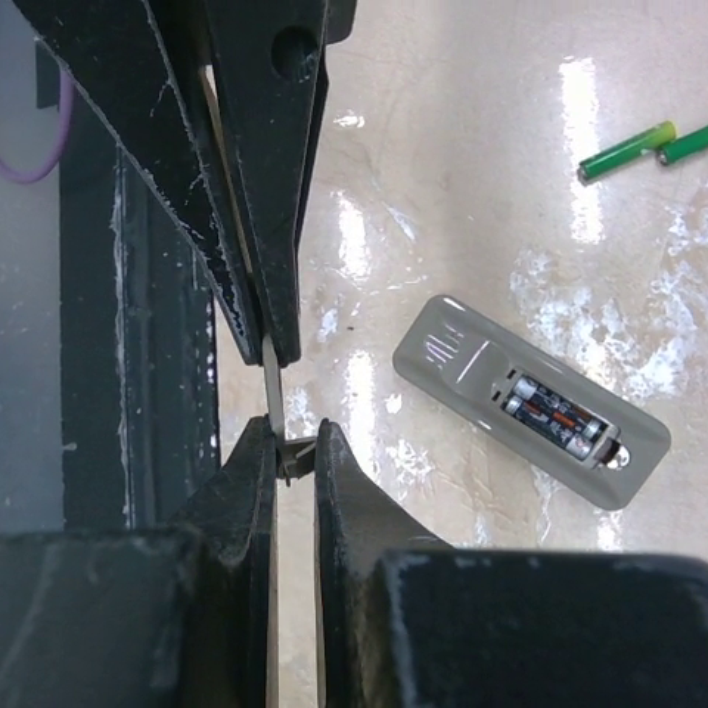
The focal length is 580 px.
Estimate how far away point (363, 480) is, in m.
0.102
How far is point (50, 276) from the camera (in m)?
0.392
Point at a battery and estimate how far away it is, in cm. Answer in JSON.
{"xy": [525, 412], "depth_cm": 28.0}
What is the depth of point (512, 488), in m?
0.299
